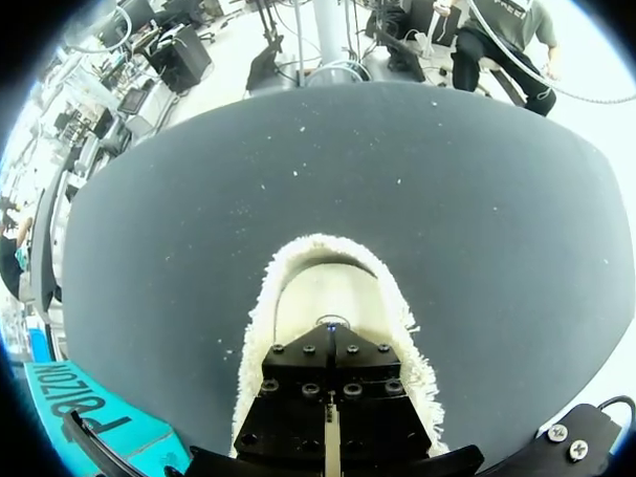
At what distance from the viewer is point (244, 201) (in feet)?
0.523

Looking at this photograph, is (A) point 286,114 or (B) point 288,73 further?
(B) point 288,73

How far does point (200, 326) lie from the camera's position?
144 mm

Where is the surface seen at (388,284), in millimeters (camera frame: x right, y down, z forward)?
(31, 21, 94)

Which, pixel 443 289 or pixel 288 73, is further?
pixel 288 73

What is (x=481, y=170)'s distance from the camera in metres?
0.138

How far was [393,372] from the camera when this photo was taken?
2.72 inches

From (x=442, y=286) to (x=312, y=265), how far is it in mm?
87

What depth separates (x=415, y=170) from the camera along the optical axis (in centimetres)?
14.6

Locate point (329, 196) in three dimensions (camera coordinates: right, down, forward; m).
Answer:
(0.008, -0.029, 0.150)

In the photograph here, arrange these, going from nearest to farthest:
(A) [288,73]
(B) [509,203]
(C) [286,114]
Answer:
1. (B) [509,203]
2. (C) [286,114]
3. (A) [288,73]

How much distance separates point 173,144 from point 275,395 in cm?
25.7

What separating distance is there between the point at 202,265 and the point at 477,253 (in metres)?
0.202

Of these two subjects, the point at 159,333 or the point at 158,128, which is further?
the point at 158,128

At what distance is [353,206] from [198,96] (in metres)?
1.892

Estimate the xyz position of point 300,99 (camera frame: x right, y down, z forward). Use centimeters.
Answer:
(-1.8, -13.0, 17.8)

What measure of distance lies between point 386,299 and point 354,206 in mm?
72

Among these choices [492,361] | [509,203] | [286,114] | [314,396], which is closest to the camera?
[314,396]

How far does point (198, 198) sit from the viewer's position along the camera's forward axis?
0.553 ft

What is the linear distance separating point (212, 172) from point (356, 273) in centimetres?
15.0

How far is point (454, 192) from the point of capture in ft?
0.453

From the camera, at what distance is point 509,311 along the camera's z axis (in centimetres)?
11.2

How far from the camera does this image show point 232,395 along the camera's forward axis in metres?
0.128
